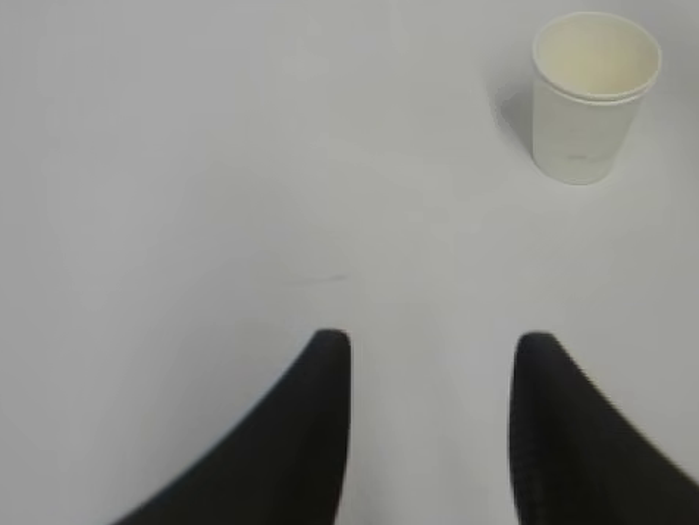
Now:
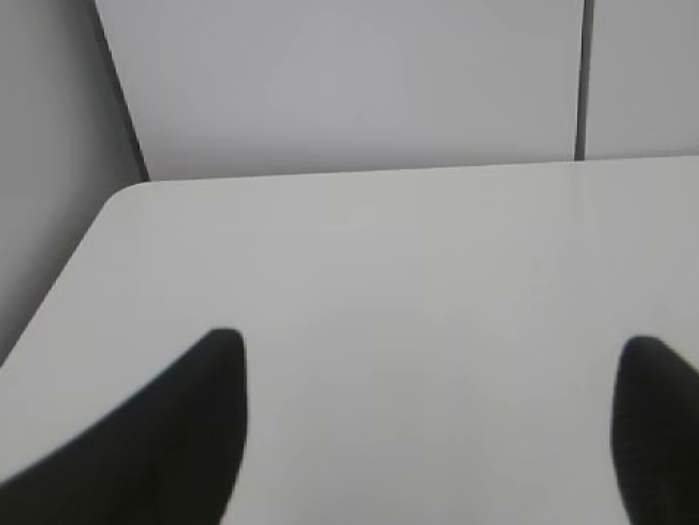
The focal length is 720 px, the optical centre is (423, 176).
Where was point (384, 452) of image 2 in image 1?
[213, 125]
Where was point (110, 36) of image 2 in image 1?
out of view
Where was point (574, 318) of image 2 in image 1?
[366, 19]
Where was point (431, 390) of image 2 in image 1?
[249, 80]
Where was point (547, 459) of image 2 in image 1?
[342, 115]
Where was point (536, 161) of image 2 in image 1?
out of view
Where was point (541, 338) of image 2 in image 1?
[339, 36]
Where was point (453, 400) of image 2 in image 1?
[267, 85]
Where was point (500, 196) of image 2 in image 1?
out of view
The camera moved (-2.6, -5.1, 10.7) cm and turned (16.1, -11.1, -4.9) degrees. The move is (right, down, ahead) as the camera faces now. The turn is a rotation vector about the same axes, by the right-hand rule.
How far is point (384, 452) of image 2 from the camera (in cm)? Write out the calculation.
Same point in image 1: (213, 125)
Lens distortion: small
Corrected for the turn = (213, 125) rotated by (-16.1, 11.1, 4.9) degrees = (353, 316)
Parallax in y = 316 − 452 = -136 px
Pixels from centre = 316 − 176 = 140 px
Depth = (focal length × move down − pixels from centre × move ahead) / parallax = (720 × (-5.1) − 140 × 10.7) / (-136) = (-3672 − 1498) / (-136) = -5170 / (-136) = 38.0 cm
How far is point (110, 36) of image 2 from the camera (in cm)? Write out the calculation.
Same point in image 1: out of view, so can't triangulate
Estimated depth ≈ 59.9 cm
